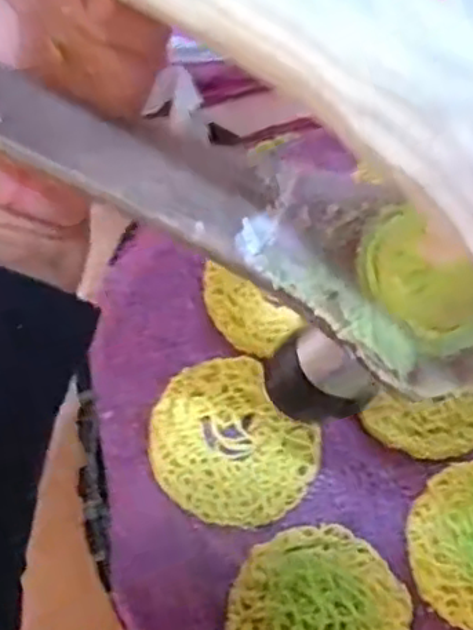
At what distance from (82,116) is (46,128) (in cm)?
1.0

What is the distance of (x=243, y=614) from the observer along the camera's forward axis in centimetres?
32.5

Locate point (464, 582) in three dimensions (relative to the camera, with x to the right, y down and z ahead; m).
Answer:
(0.100, 0.118, 0.328)

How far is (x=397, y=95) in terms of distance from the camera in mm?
154

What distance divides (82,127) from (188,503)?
0.200 m

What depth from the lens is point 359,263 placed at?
22.2cm

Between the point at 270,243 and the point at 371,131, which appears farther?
the point at 270,243

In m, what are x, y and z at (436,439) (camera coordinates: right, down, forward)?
(0.096, 0.060, 0.363)

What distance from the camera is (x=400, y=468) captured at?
14.29 inches

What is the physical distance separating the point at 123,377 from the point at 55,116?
19.2cm

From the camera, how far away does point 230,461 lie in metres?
0.361

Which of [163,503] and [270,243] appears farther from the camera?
[163,503]

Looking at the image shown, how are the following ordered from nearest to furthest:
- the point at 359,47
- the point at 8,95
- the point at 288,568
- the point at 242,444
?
1. the point at 359,47
2. the point at 8,95
3. the point at 288,568
4. the point at 242,444

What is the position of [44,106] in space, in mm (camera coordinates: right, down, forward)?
(-49, -54, 208)

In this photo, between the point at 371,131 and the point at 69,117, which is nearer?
the point at 371,131

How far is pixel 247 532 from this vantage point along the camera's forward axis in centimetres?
35.0

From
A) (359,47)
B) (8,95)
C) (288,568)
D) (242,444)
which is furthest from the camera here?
(242,444)

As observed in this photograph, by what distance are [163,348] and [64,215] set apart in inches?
6.59

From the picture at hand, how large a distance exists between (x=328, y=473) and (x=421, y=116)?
9.40 inches

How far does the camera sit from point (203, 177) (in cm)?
21.7

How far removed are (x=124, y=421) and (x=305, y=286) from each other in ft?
0.617

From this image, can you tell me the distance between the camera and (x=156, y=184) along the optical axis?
21.1cm

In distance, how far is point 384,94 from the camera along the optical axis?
0.154 meters
